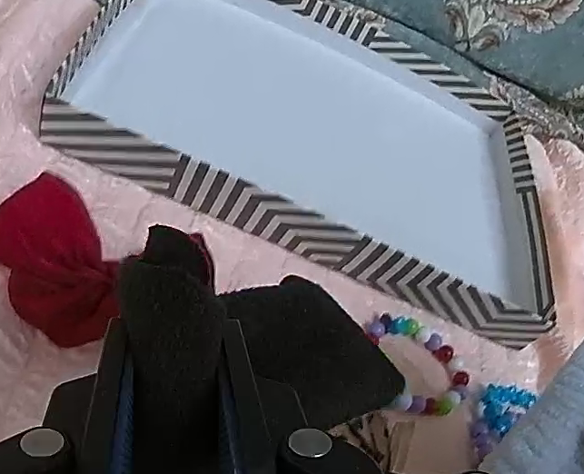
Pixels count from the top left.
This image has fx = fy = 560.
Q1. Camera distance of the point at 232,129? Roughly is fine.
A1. 14 in.

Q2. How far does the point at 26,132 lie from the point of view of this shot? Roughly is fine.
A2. 11 in.

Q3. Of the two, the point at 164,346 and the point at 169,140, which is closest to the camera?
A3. The point at 164,346.

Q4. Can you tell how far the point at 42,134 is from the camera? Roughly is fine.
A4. 11 in.

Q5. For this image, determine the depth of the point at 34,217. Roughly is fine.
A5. 9 in.

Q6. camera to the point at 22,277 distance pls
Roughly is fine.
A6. 8 in.

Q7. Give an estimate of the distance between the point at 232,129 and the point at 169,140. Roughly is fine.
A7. 2 in.

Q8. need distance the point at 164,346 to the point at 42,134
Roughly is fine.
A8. 9 in.

